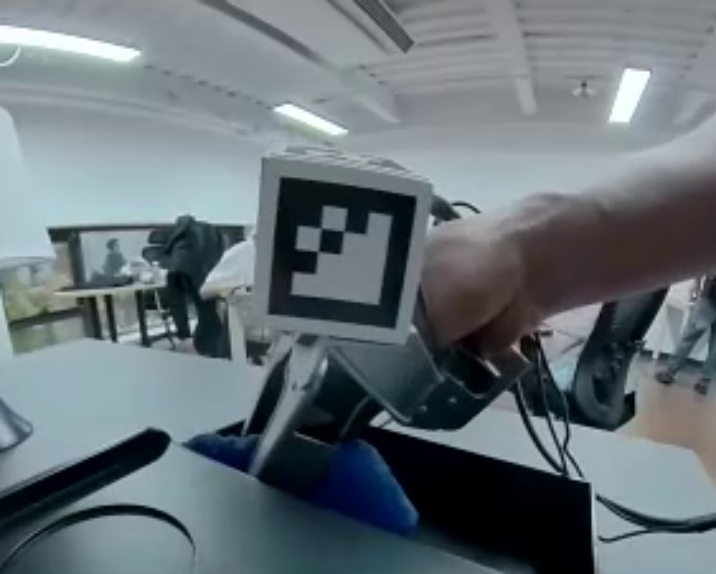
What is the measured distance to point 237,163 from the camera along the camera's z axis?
485.0cm

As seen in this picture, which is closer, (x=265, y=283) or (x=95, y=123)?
(x=265, y=283)

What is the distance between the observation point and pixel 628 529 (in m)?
0.23

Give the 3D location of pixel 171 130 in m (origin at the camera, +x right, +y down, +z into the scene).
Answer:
(-1.967, -1.831, 4.049)

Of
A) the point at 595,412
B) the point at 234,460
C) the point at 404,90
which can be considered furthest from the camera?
the point at 404,90

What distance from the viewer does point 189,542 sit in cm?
11.7

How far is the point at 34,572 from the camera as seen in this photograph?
0.277 ft

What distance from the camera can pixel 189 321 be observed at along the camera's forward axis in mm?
2171

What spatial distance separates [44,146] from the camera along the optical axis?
9.609ft

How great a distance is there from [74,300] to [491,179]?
4780 millimetres

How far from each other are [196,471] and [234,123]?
15.881 ft

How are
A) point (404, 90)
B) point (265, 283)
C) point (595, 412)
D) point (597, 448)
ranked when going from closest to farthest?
point (265, 283) < point (597, 448) < point (595, 412) < point (404, 90)

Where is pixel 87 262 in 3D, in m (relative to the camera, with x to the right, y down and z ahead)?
(-2.659, -0.392, 3.391)

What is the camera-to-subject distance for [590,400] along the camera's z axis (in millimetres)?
1284

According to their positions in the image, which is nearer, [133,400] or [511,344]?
[511,344]

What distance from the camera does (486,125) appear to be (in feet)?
15.53

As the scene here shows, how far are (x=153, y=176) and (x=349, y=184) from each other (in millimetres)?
4470

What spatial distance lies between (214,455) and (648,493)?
0.38 meters

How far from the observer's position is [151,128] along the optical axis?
12.597 ft

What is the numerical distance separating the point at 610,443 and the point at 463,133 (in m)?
4.99

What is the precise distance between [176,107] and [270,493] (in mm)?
4442

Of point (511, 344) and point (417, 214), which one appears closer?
point (417, 214)

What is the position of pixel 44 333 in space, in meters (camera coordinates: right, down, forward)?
(-3.060, 0.274, 3.069)
